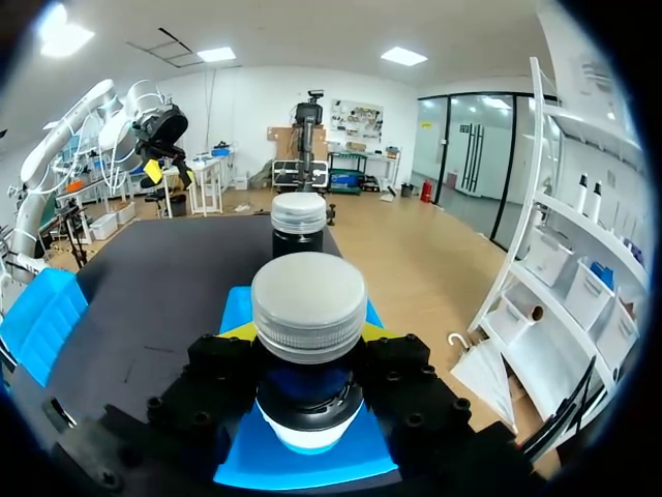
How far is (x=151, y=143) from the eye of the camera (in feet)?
1.00

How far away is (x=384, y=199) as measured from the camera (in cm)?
371.8

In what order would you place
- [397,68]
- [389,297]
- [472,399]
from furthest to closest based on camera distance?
1. [397,68]
2. [389,297]
3. [472,399]

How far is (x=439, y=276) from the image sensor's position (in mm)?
1762

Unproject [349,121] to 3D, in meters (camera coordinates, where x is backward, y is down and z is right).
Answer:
(-3.902, -2.421, 0.609)

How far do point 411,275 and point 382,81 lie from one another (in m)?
4.08

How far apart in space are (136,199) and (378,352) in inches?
191.65

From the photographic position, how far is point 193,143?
3.52 meters

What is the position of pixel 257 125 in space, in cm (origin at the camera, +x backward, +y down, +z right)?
(-362.7, -221.0, -117.1)

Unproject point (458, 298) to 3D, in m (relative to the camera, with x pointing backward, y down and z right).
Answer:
(-1.486, 0.464, 1.146)

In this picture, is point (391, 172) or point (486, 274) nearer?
point (486, 274)

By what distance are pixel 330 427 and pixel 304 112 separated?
8.436ft

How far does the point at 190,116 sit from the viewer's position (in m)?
3.25

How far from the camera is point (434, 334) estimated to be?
46.48 inches

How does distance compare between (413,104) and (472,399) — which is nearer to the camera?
(472,399)

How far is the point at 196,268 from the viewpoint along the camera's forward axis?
39.5cm

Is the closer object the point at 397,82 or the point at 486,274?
the point at 486,274

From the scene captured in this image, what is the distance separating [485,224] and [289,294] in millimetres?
3698

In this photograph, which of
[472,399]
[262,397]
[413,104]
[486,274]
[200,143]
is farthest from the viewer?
[413,104]

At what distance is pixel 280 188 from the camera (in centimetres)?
360.3

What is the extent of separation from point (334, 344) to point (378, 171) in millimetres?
4740

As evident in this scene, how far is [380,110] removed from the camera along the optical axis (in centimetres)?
384.0

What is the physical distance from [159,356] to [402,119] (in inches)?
202.06
